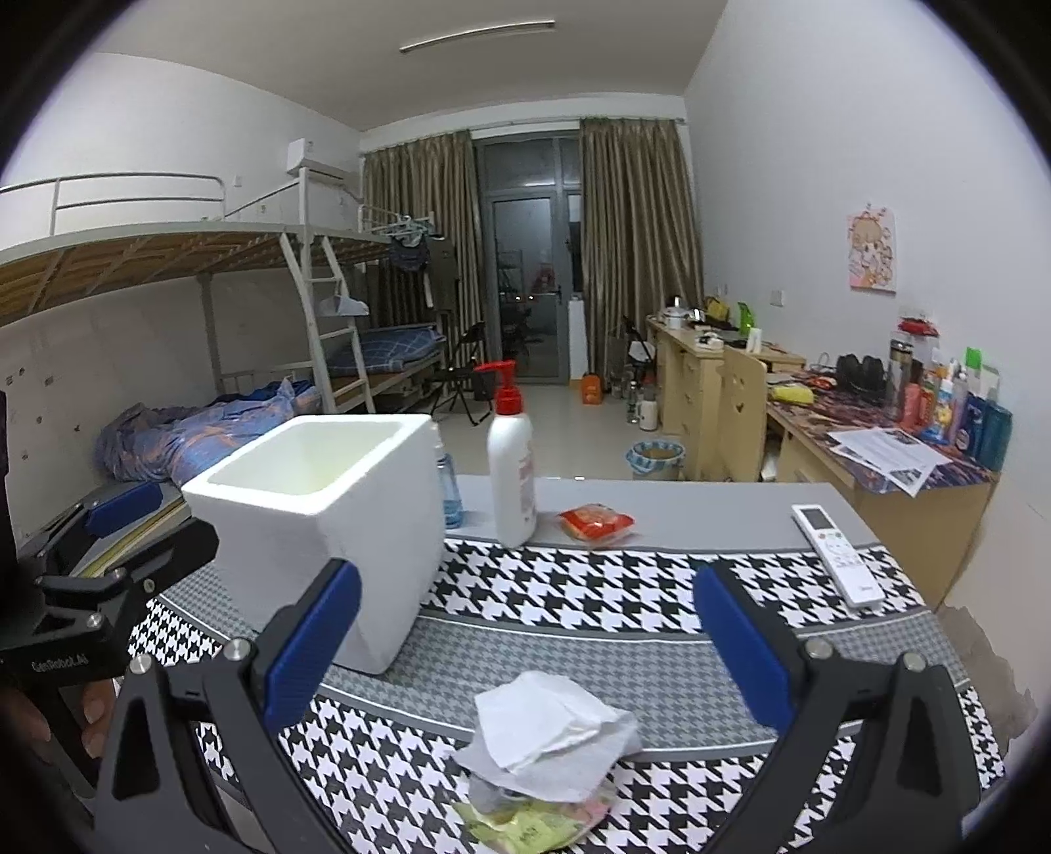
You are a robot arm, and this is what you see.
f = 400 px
**Question:** If the column index for the red snack packet @ (596, 523) were accidentally copied from the white remote, would it be too small or too large, with columns numbered left to right?
**Answer:** too large

**Question:** Seen from the camera, which direction should I sweep my arm to get from the red snack packet @ (596, 523) over to the white remote: left or right?
**Answer:** right

